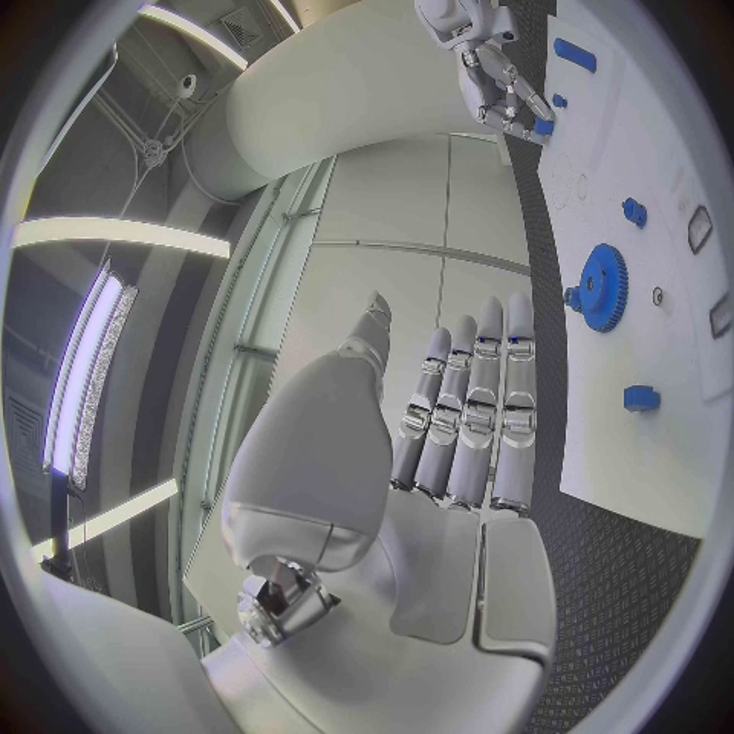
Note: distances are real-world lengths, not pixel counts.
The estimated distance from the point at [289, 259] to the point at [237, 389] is 1.123 meters.
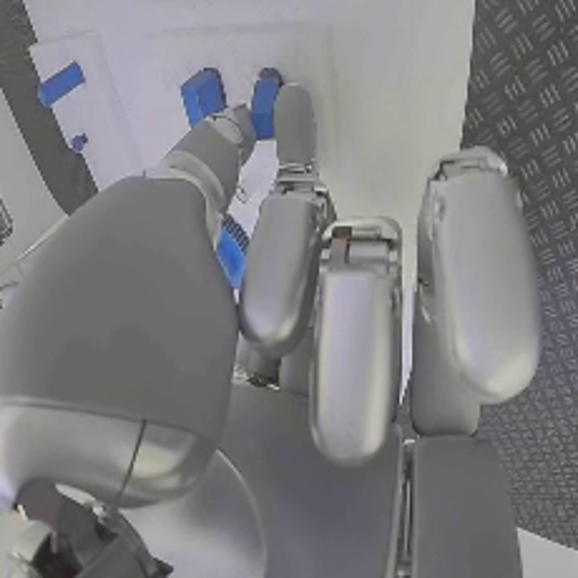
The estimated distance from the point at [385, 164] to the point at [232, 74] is 0.075 meters.
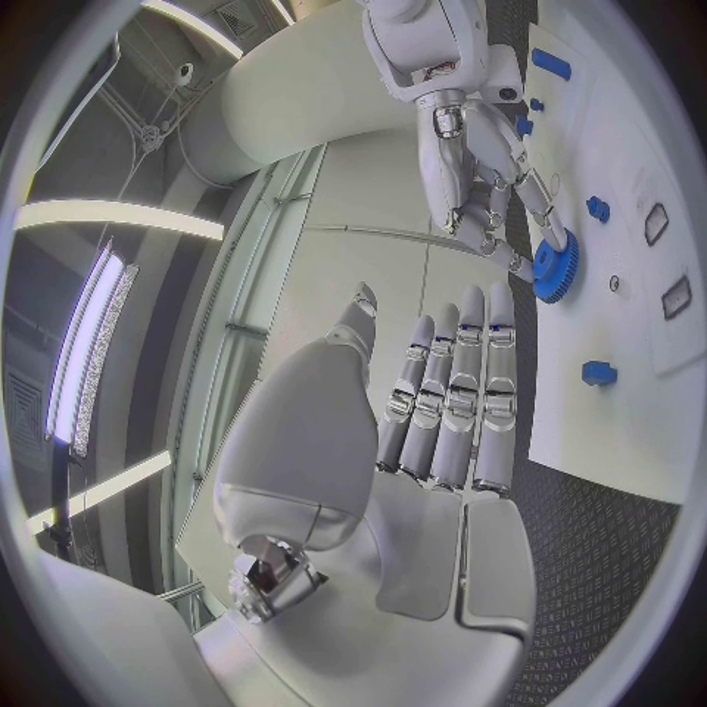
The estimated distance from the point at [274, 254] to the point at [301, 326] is 1.092 meters.
